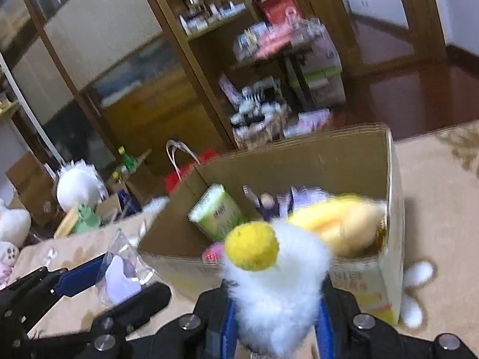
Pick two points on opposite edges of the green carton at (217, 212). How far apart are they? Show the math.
Physical size ≈ 5.6 cm
Endpoints: (198, 228), (233, 199)
Size in the image = √((233 - 198)² + (228 - 199)²) = 45 px
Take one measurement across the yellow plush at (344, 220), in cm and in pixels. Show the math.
Physical size ≈ 4.1 cm
Endpoints: (319, 201), (374, 242)
Size in the image = √((374 - 319)² + (242 - 201)²) = 69 px
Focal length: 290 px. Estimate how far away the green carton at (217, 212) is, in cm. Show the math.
Depth = focal length · physical size / size in the image = 290 · 5.6 / 45 = 36.1 cm
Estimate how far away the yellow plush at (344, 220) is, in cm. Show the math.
Depth = focal length · physical size / size in the image = 290 · 4.1 / 69 = 17.2 cm
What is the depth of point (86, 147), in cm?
158.9
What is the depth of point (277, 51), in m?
1.022
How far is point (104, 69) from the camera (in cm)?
117.3
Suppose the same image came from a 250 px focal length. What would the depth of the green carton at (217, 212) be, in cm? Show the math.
Depth = focal length · physical size / size in the image = 250 · 5.6 / 45 = 31.1 cm
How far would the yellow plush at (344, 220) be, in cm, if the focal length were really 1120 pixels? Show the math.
Depth = focal length · physical size / size in the image = 1120 · 4.1 / 69 = 66.6 cm
